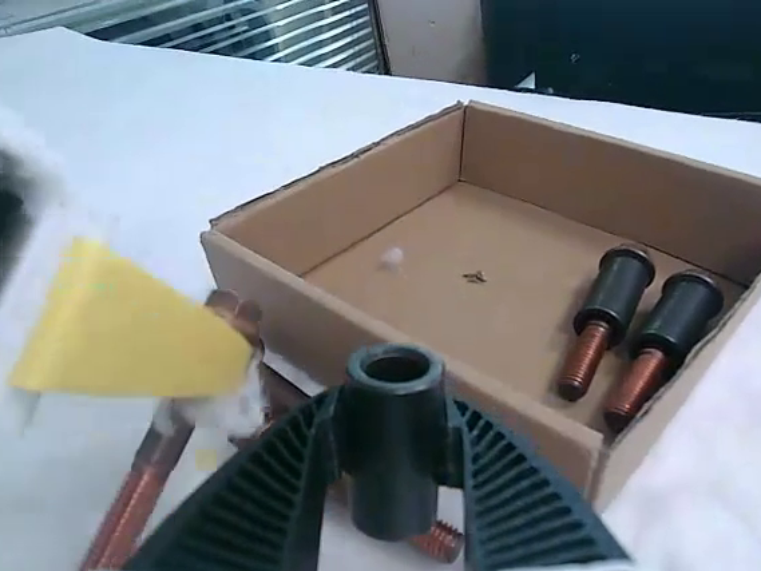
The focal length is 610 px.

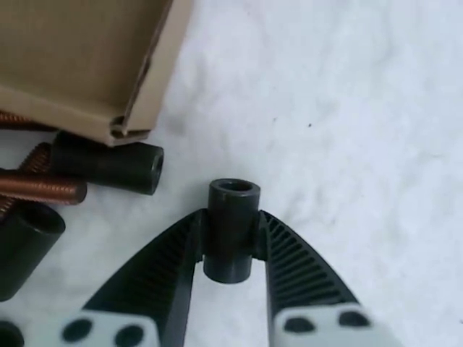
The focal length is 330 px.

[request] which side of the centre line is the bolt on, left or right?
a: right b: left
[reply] b
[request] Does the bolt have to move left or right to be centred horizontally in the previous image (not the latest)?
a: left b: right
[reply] a
